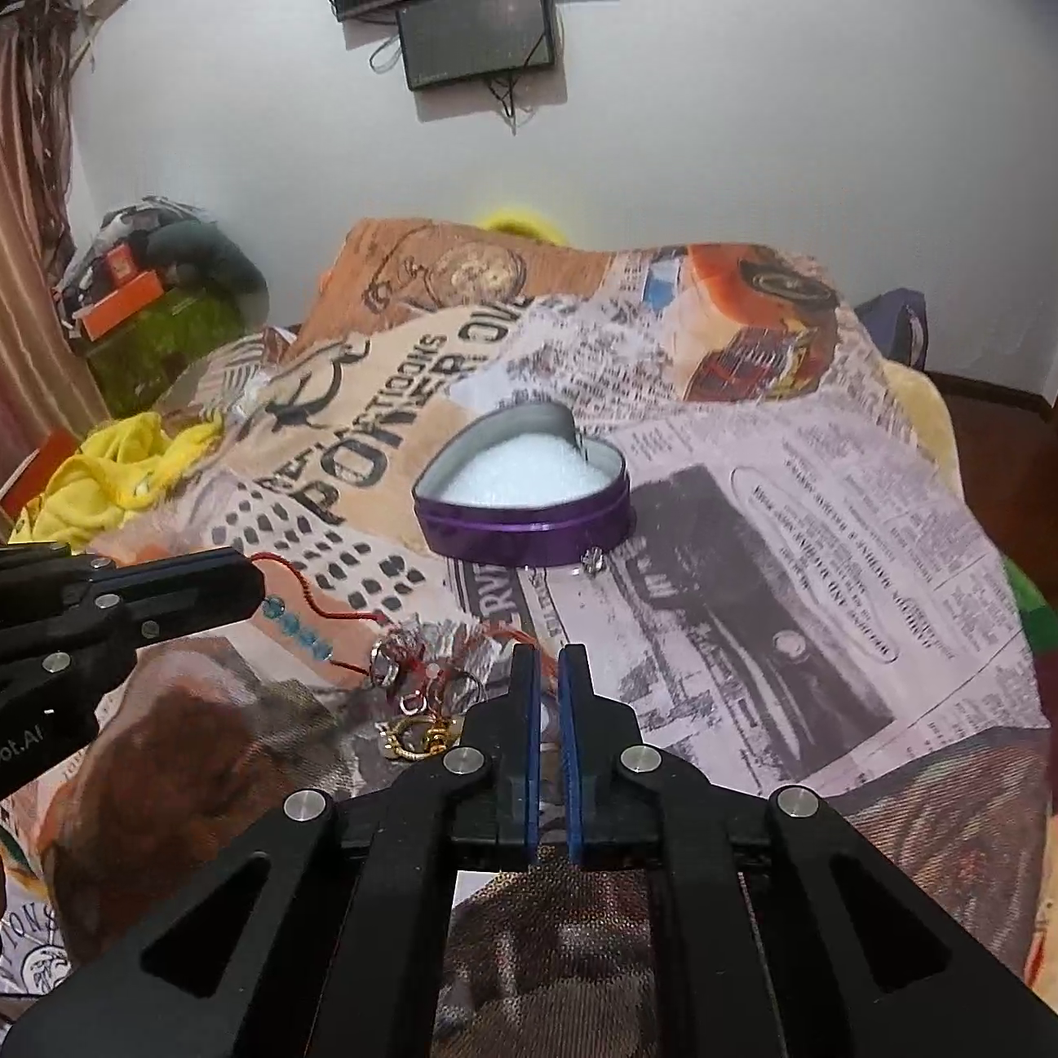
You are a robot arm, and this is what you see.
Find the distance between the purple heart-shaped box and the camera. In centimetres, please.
22.1 centimetres
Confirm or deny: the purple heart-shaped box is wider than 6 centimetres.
yes
